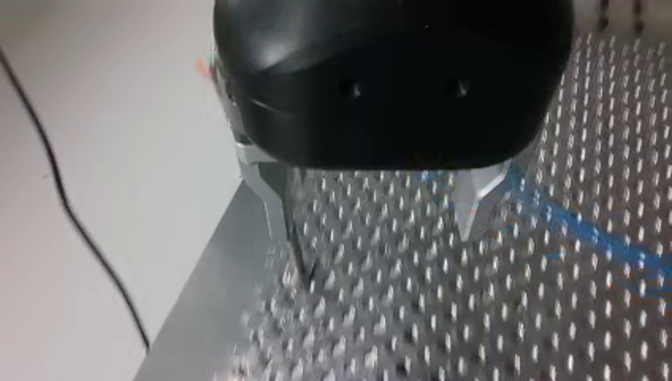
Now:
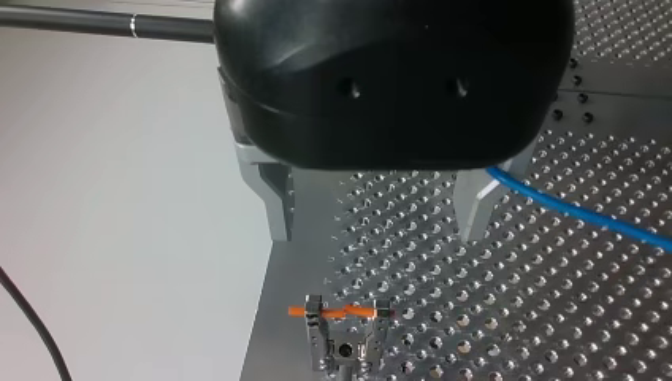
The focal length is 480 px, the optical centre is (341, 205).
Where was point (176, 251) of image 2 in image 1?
[190, 119]
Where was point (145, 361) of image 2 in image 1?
[142, 200]
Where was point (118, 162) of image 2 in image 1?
[158, 44]
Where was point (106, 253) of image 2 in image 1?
[131, 114]
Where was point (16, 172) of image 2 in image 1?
[72, 45]
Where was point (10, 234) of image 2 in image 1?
[56, 92]
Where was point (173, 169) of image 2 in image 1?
[204, 52]
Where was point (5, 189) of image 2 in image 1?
[60, 58]
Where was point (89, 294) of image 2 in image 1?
[109, 144]
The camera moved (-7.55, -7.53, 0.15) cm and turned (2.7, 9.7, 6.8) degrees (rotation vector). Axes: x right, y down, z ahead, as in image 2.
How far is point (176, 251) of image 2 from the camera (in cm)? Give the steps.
Same point in image 1: (190, 119)
Lens distortion: small
Without the rotation = (190, 119) rotated by (-2.7, -9.7, -6.8) degrees = (88, 161)
Disparity in y = 161 - 251 = -90 px
Pixels from centre = 161 - 205 = -44 px
Depth = (focal length * move down - pixels from centre * move ahead) / disparity = (480 * (-7.53) - (-44) * 0.15) / (-90) = (-3614.4 - (-6.6)) / (-90) = -3607.8 / (-90) = 40.1 cm
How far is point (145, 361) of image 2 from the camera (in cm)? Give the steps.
Same point in image 1: (142, 200)
Lens distortion: small
Without the rotation = (142, 200) rotated by (-2.7, -9.7, -6.8) degrees = (41, 254)
Disparity in y = 254 - 361 = -107 px
Pixels from centre = 254 - 205 = 49 px
Depth = (focal length * move down - pixels from centre * move ahead) / disparity = (480 * (-7.53) - 49 * 0.15) / (-107) = (-3614.4 - 7.35) / (-107) = -3621.75 / (-107) = 33.8 cm
